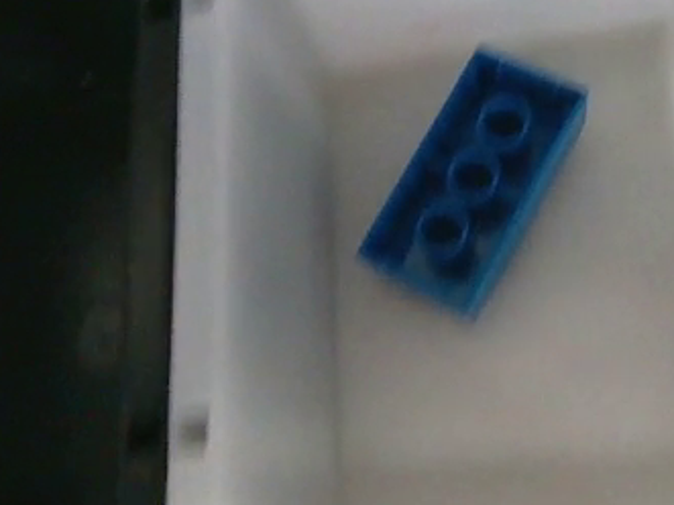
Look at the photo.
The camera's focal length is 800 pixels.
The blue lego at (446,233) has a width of 0.034 metres.
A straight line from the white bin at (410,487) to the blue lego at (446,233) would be 0.066 metres long.
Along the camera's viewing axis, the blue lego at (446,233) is 0.205 metres out.
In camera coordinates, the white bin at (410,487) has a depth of 0.208 metres.
